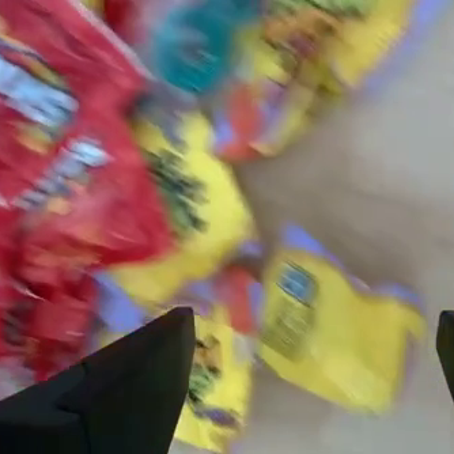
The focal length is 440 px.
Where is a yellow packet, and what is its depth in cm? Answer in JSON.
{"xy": [333, 333], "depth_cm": 15.5}
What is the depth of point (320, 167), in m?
0.167
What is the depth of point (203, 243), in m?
0.157
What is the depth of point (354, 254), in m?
0.173
